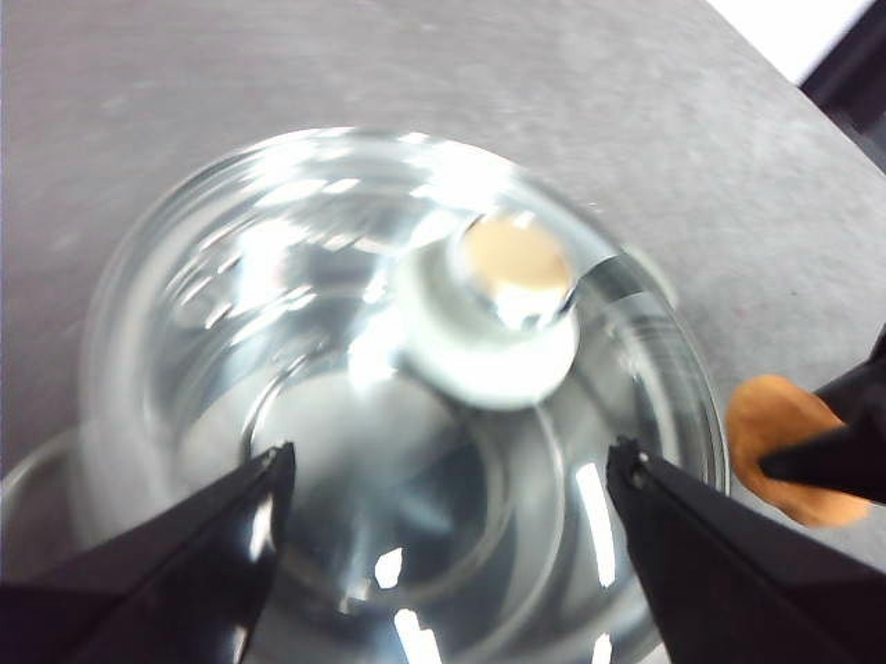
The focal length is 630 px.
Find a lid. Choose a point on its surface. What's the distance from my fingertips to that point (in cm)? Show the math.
Where the fingertips would meet: at (452, 459), depth ≈ 13.3 cm
Lid: at (445, 421), depth ≈ 36.2 cm
Forward = object depth - fingertip depth = 36.2 - 13.3 = 22.9 cm
Right of the fingertips ≈ -0.5 cm
Down from the fingertips ≈ 2.4 cm
Straight-line distance = √(forward² + right² + down²) = √(22.9² + (-0.5)² + 2.4²) = 23.0 cm
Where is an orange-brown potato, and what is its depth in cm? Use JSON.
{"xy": [773, 415], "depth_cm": 27.6}
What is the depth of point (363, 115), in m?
0.52
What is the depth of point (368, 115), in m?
0.52
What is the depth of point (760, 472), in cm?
27.3
